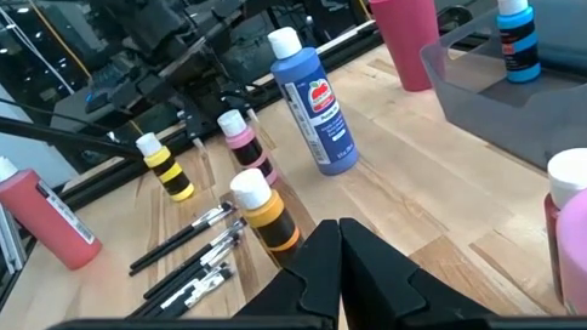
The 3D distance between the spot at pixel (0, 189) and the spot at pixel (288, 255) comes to 359 mm.
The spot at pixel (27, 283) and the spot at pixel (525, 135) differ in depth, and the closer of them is the spot at pixel (525, 135).
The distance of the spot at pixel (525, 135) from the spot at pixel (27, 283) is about 638 mm.
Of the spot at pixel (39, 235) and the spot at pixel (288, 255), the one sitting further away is the spot at pixel (39, 235).
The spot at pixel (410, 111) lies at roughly 495 mm from the camera.
